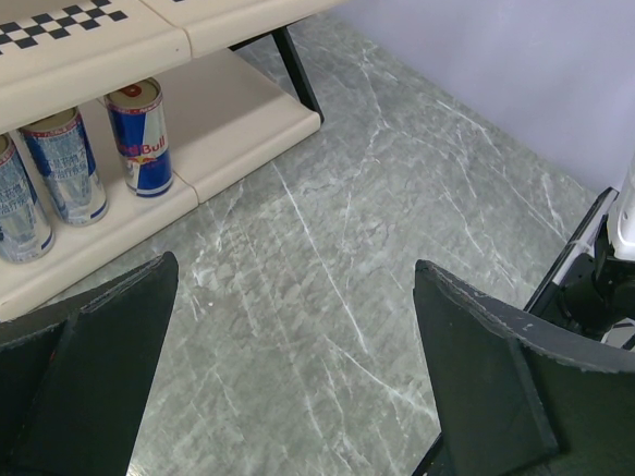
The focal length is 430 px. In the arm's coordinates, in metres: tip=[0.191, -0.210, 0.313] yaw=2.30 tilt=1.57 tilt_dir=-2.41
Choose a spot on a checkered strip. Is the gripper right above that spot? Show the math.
Checkered strip: at (25, 34)
Going straight down, the gripper lands at: (236, 447)
Offset right in the image ≈ -0.199 m
Offset up in the image ≈ 0.220 m
Image right, in the arm's axes = (cos(yaw), sin(yaw)) = (cos(2.30), sin(2.30)) = (-0.666, 0.746)
Image up, in the arm's axes = (-sin(yaw), cos(yaw)) = (-0.746, -0.666)
Move = offset right · image right + offset up · image up = -0.199 · (-0.666, 0.746) + 0.220 · (-0.746, -0.666) = (-0.032, -0.295) m
Target = tip + move = (0.191, -0.210) + (-0.032, -0.295) = (0.159, -0.505) m
Distance to move = √((-0.032)² + (-0.295)²) = 0.297 m
Lined up (within 0.02 m)? 0.297 ≥ 0.02, so no
